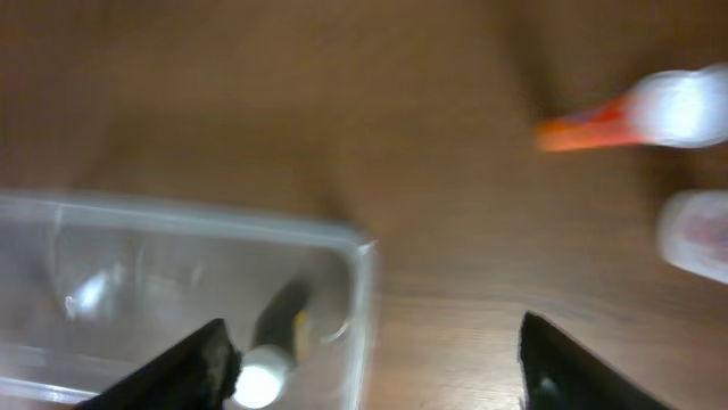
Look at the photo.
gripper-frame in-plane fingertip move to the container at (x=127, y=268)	left 22cm, down 13cm
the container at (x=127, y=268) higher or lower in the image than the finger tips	higher
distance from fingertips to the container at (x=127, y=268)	33cm
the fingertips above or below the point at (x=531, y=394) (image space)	above
